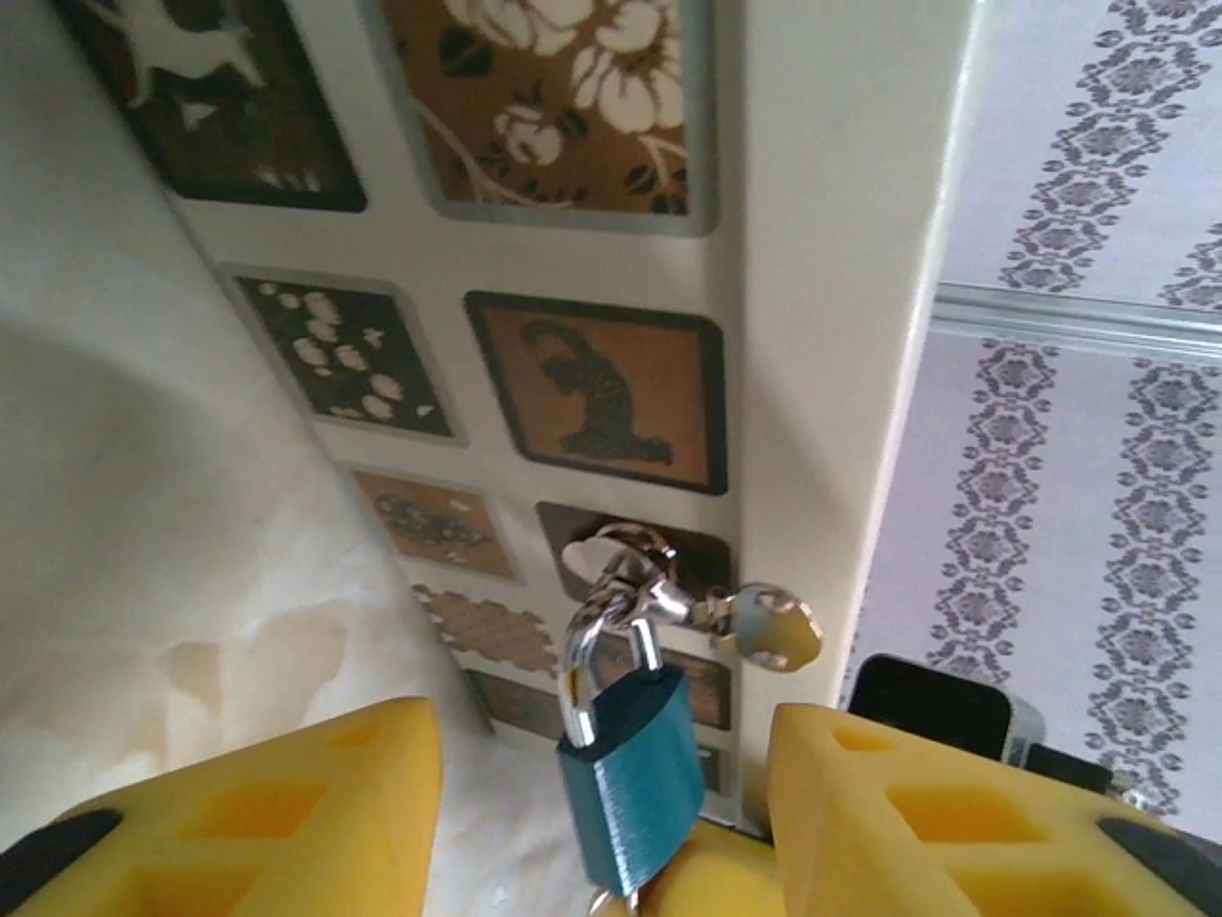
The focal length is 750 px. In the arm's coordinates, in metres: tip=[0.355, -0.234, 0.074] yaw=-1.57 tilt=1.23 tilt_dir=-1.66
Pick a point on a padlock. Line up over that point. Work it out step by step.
Padlock: pixel (629, 776)
Spot straight below the gripper: (228, 622)
Error right in the picture ≈ 0.008 m
Error up in the picture ≈ -0.017 m
Picture right, in the arm's axes = (cos(yaw), sin(yaw)) = (cos(-1.57), sin(-1.57)) = (0.001, -1.000)
Picture up, in the arm's axes = (-sin(yaw), cos(yaw)) = (1.000, 0.001)
Move = error right * picture right + error up * picture up = 0.008 * (0.001, -1.000) + (-0.017) * (1.000, 0.001) = (-0.017, -0.008) m
New position = tip + move = (0.355, -0.234) + (-0.017, -0.008) = (0.338, -0.242) m
Distance to move = sqrt((-0.017)^2 + (-0.008)^2) = 0.019 m
Lined up to begin with (within 0.02 m)? 0.019 < 0.02, so yes
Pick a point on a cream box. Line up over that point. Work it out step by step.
Cream box: pixel (821, 287)
Spot straight below the gripper: (228, 622)
Error right in the picture ≈ 0.004 m
Error up in the picture ≈ 0.058 m
Picture right, in the arm's axes = (cos(yaw), sin(yaw)) = (cos(-1.57), sin(-1.57)) = (0.001, -1.000)
Picture up, in the arm's axes = (-sin(yaw), cos(yaw)) = (1.000, 0.001)
Move = error right * picture right + error up * picture up = 0.004 * (0.001, -1.000) + 0.058 * (1.000, 0.001) = (0.058, -0.004) m
New position = tip + move = (0.355, -0.234) + (0.058, -0.004) = (0.413, -0.238) m
Distance to move = sqrt(0.058^2 + (-0.004)^2) = 0.058 m
Lined up to begin with (within 0.02 m)? 0.058 >= 0.02, so no
